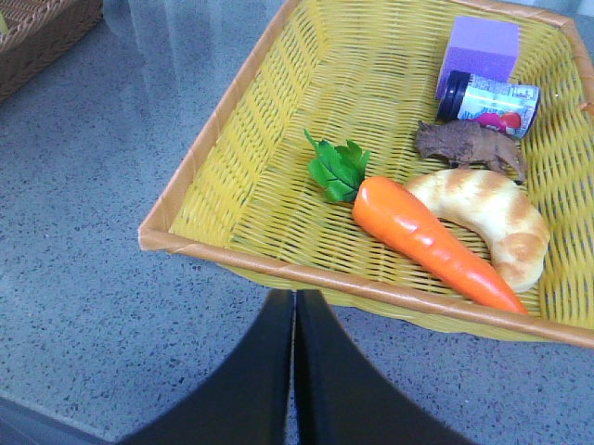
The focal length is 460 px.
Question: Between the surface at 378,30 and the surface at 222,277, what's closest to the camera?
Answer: the surface at 222,277

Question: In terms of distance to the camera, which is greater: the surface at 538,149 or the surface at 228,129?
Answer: the surface at 538,149

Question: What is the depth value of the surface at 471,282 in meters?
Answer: 0.286 metres

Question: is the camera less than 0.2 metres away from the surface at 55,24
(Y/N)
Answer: N

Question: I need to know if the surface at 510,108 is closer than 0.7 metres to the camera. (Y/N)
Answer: Y

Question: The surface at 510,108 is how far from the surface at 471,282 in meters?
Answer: 0.186 metres

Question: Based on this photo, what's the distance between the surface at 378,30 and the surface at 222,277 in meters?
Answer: 0.329 metres

